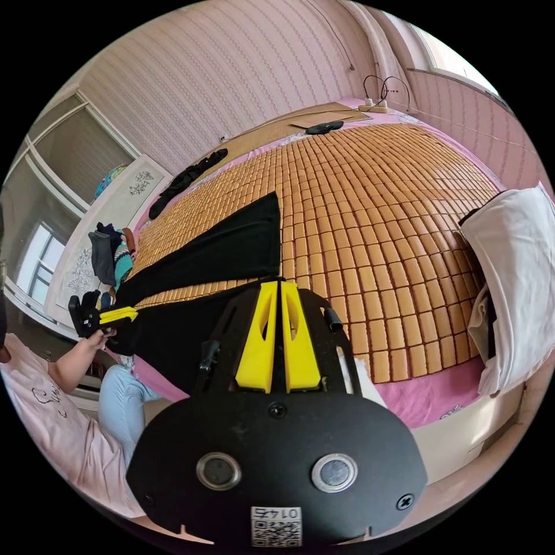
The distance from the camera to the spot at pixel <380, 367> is 14.4 centimetres.
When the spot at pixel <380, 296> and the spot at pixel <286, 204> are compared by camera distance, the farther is the spot at pixel <286, 204>.
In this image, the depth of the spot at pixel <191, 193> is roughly 67.5 centimetres.
